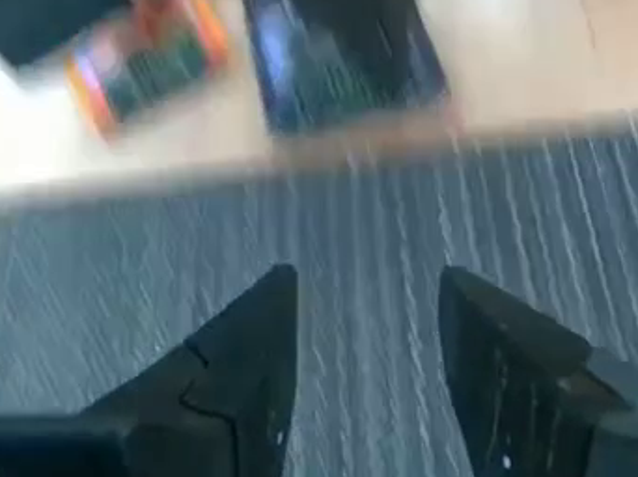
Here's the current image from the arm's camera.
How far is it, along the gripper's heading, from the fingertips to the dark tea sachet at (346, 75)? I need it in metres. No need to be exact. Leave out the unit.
0.13
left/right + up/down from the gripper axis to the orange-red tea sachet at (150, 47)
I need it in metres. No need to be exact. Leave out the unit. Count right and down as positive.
[-0.08, -0.03]
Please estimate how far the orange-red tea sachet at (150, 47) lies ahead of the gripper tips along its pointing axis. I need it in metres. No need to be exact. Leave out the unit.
0.15
